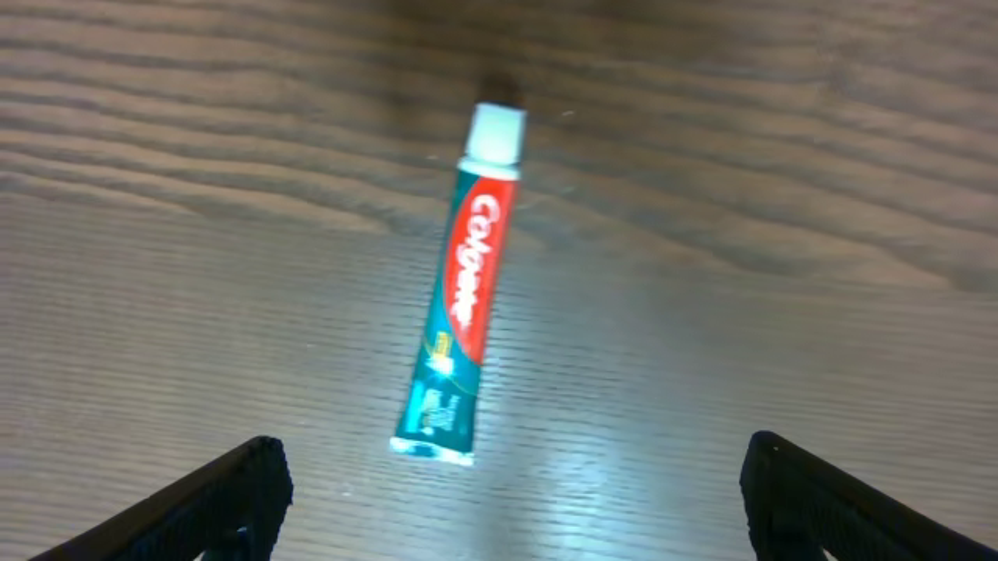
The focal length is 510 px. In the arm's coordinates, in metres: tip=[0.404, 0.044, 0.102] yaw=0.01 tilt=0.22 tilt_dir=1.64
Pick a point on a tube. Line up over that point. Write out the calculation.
Tube: pixel (460, 289)
Where the gripper would land: (504, 300)
Offset right in the picture: about -0.016 m
Offset up in the picture: about 0.010 m
Picture right, in the arm's axes = (cos(yaw), sin(yaw)) = (cos(0.01), sin(0.01)) = (1.000, 0.010)
Picture up, in the arm's axes = (-sin(yaw), cos(yaw)) = (-0.010, 1.000)
Move = offset right * picture right + offset up * picture up = -0.016 * (1.000, 0.010) + 0.010 * (-0.010, 1.000) = (-0.016, 0.010) m
Goal = tip + move = (0.404, 0.044) + (-0.016, 0.010) = (0.388, 0.054) m
Length of the move = sqrt((-0.016)^2 + 0.010^2) = 0.019 m
Lined up before the move (within 0.02 m)? 0.019 < 0.02, so yes
